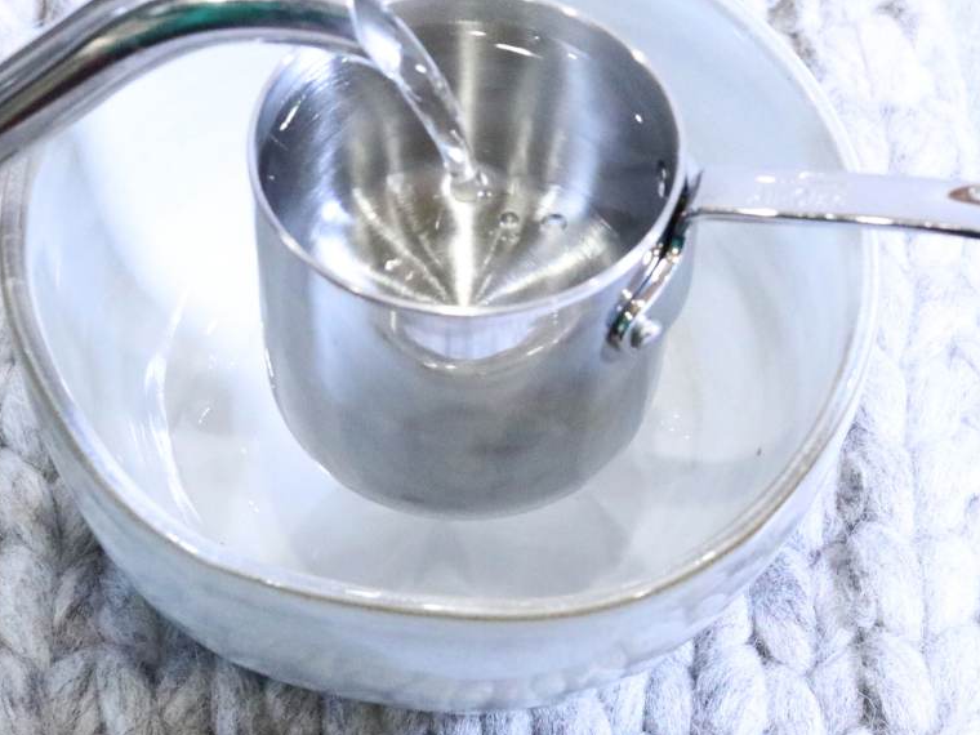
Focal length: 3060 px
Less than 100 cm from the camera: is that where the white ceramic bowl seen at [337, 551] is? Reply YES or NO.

YES

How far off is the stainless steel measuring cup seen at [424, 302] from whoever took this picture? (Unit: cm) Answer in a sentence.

I'd estimate 55.2 cm.

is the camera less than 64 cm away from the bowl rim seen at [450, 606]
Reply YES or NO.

YES

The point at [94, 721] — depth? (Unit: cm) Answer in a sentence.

It's 54.4 cm away.

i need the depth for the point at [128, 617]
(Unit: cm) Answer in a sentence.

I'd estimate 55.4 cm.

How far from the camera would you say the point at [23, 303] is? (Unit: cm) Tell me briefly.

Roughly 53.2 cm from the viewpoint.

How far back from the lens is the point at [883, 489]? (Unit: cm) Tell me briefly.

About 57.3 cm.

